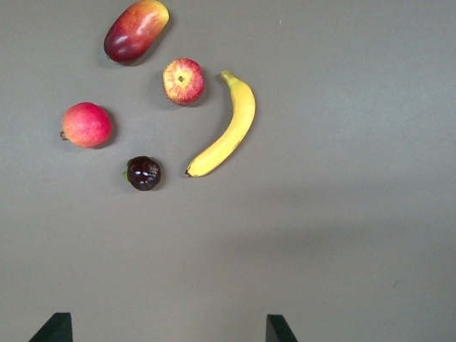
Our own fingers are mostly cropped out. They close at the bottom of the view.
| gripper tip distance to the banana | 43 centimetres |
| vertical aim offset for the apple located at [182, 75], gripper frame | up: 24 centimetres |
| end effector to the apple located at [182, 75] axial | 38 centimetres |
